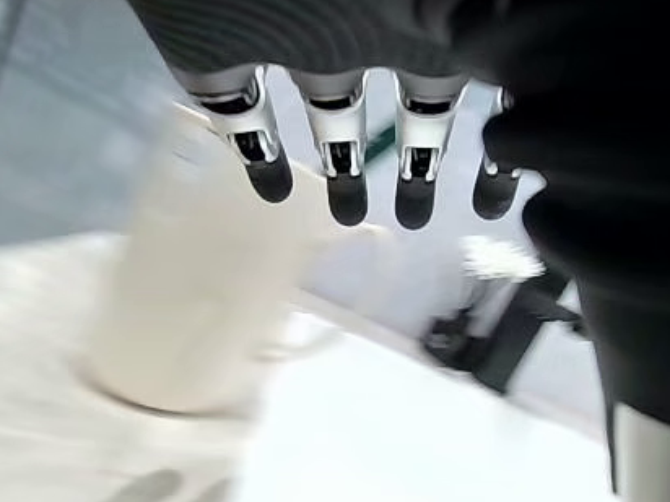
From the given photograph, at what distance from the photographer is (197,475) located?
192 millimetres

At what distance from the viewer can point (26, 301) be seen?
25.5 centimetres

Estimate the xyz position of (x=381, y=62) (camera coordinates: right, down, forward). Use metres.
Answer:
(0.008, -0.030, 0.084)

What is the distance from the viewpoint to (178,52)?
0.094m

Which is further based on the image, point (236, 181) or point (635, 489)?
point (236, 181)

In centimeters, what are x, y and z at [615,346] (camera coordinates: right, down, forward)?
(4.3, 1.5, 7.3)

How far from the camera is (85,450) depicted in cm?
18.0

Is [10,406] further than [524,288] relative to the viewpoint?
No

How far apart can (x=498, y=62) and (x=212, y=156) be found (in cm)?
17.8

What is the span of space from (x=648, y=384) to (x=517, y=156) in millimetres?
40

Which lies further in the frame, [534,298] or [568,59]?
[534,298]

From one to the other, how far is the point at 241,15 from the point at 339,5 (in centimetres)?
1.6

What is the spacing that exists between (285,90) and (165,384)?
0.391m

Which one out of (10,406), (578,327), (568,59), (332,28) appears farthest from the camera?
(578,327)

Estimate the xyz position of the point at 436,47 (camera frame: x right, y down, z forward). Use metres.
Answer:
(0.016, -0.030, 0.078)

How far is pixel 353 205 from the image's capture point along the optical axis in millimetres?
164

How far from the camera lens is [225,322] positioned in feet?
0.782

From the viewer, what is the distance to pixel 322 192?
9.03 inches

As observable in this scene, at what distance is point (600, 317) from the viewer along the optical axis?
0.072 metres

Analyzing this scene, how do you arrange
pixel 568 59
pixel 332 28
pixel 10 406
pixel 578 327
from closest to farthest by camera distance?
pixel 568 59 → pixel 332 28 → pixel 10 406 → pixel 578 327

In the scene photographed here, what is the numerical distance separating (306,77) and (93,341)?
18.5cm

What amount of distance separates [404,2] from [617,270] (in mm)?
44

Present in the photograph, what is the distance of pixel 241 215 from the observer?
229 mm
